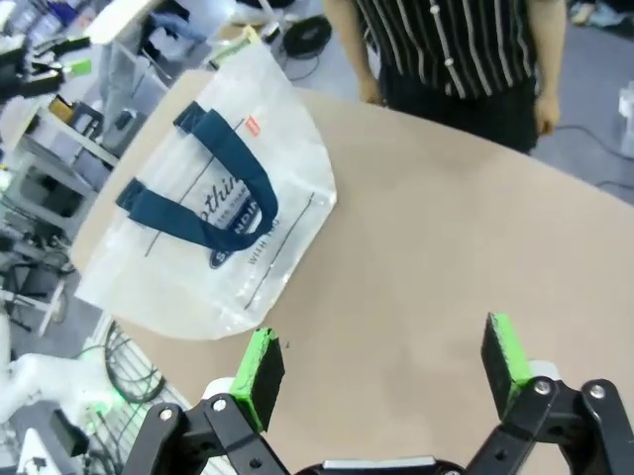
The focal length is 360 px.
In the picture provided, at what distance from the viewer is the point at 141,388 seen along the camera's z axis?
72.4 cm

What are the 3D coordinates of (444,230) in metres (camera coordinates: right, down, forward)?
(0.178, -0.020, 0.485)

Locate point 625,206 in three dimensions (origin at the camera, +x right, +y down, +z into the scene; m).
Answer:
(0.465, -0.058, 0.397)

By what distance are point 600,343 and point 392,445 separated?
1.025ft

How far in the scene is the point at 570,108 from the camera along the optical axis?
52.90 inches

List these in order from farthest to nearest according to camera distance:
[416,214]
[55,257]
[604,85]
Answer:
[55,257] > [604,85] > [416,214]

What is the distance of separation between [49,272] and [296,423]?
2411 millimetres

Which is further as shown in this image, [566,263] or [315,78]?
[315,78]

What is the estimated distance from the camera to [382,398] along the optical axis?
0.44 metres

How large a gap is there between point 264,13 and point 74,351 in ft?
8.29

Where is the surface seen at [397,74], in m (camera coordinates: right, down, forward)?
(0.174, -0.370, 0.710)

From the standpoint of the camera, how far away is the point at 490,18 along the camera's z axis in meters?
0.46

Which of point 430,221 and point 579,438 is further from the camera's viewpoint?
point 430,221

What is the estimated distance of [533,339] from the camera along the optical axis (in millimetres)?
396

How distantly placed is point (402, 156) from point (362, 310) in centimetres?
24.7

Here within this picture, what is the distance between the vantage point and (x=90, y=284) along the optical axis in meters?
0.36

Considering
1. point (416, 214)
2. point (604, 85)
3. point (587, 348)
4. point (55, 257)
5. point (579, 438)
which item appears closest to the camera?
point (579, 438)

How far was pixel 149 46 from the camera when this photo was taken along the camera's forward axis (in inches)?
111.06

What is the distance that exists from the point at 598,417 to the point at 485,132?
758mm

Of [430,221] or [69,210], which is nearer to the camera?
[430,221]

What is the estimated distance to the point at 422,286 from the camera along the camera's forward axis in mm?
471

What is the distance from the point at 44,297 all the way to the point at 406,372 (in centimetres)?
254.8

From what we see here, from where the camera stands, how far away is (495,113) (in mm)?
655
